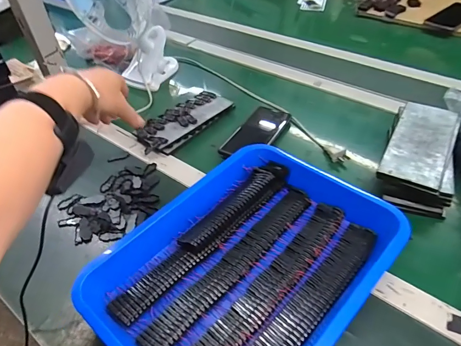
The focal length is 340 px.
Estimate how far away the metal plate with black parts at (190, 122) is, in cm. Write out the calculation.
Opposite edges: (145, 152), (222, 96)
Physical size ≈ 18.4 cm
Apparent size = √((222 − 145)² + (152 − 96)²) = 95 px
Depth = focal length × physical size ÷ apparent size = 340 × 18.4 ÷ 95 = 65.9 cm
